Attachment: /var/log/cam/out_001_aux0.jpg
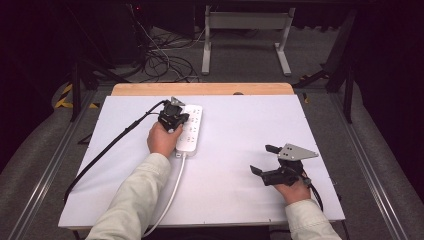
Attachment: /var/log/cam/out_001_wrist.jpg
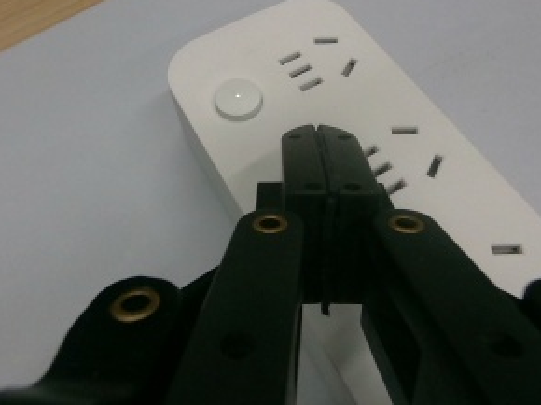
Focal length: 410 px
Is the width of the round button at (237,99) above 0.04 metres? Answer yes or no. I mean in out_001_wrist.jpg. no
